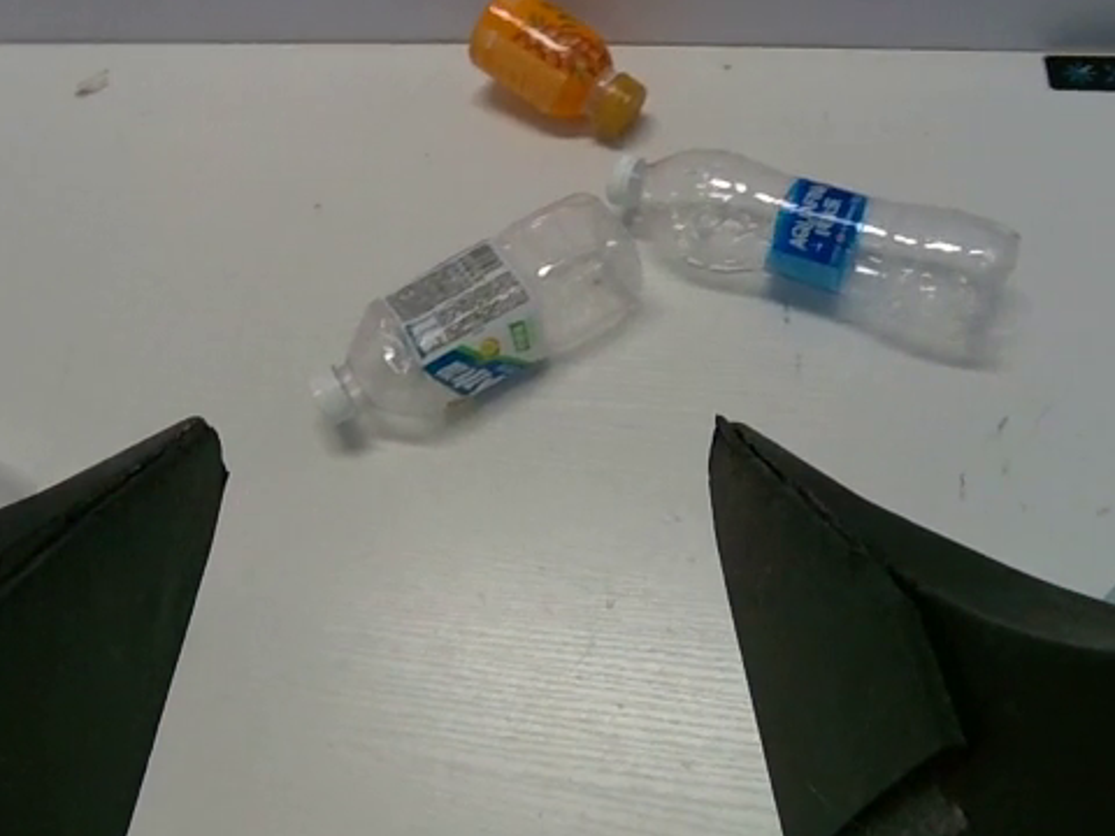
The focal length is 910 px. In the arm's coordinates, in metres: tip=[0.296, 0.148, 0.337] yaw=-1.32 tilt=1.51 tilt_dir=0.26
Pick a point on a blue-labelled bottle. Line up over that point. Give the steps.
Blue-labelled bottle: at (907, 270)
Spot straight below the gripper: (606, 788)
Offset right in the picture ≈ 0.178 m
Offset up in the picture ≈ 0.240 m
Picture right, in the arm's axes = (cos(yaw), sin(yaw)) = (cos(-1.32), sin(-1.32)) = (0.248, -0.969)
Picture up, in the arm's axes = (-sin(yaw), cos(yaw)) = (0.969, 0.248)
Move = offset right · picture right + offset up · picture up = 0.178 · (0.248, -0.969) + 0.240 · (0.969, 0.248) = (0.277, -0.113) m
Target = tip + move = (0.296, 0.148) + (0.277, -0.113) = (0.573, 0.035) m
Length of the move = √(0.277² + (-0.113)²) = 0.299 m
Lined up before the move (within 0.02 m)? 0.299 ≥ 0.02, so no
